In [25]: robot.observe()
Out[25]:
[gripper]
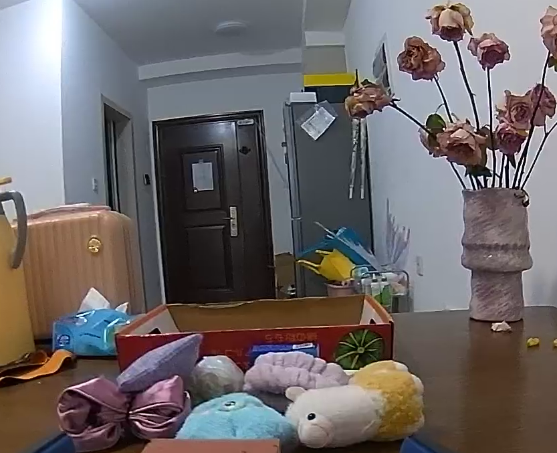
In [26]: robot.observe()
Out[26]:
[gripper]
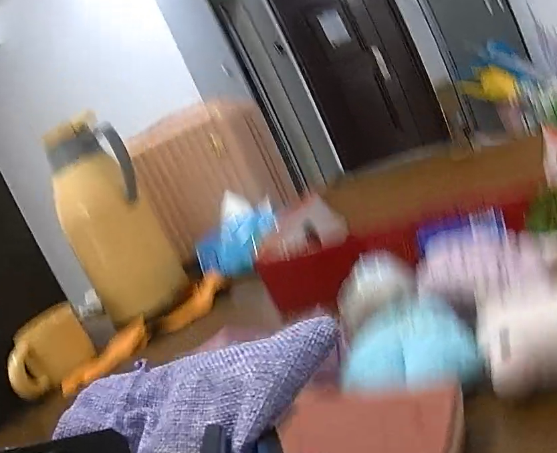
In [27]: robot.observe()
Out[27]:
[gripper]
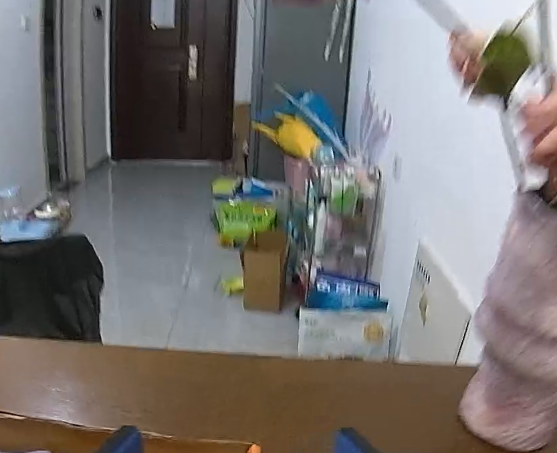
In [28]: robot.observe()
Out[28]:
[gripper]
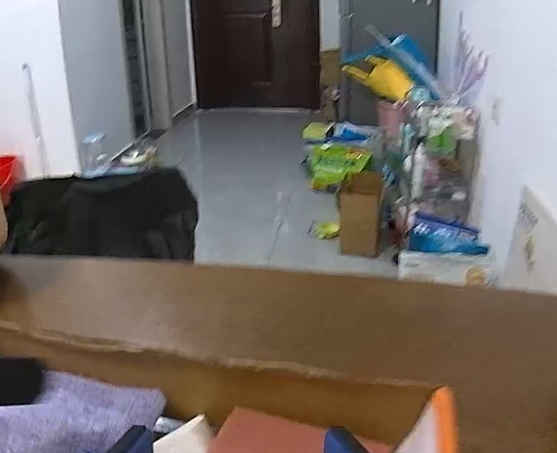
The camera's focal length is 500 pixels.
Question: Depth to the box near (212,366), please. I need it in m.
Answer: Approximately 0.28 m.

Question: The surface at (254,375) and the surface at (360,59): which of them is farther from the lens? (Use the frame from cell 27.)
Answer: The surface at (360,59) is more distant.

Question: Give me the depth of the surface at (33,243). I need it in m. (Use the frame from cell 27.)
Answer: 1.08 m or so.

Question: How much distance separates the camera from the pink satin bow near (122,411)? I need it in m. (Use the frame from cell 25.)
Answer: Looks like 0.40 m.

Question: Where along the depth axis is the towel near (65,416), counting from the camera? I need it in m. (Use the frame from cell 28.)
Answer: I'd say 0.27 m.

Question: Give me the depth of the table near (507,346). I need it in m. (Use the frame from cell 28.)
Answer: I'd say 0.39 m.

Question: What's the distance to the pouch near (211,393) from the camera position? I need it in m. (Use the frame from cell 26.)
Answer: 0.14 m.

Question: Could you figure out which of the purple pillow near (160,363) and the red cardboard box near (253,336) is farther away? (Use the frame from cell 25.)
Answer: The more distant is the red cardboard box.

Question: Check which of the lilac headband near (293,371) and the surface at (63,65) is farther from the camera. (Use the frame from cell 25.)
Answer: The surface at (63,65) is further away.

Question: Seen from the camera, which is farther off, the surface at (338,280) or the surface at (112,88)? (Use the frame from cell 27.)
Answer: The surface at (112,88), by depth.

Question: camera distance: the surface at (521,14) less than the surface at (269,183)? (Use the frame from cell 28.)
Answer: Yes

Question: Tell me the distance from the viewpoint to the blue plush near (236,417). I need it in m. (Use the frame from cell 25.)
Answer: Looks like 0.38 m.

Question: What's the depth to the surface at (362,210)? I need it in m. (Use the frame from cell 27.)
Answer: It's roughly 1.97 m from the lens.

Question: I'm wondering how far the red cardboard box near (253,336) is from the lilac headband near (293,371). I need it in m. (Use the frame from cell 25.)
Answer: That's roughly 0.08 m.

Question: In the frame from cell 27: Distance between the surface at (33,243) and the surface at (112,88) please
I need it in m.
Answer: 3.71 m

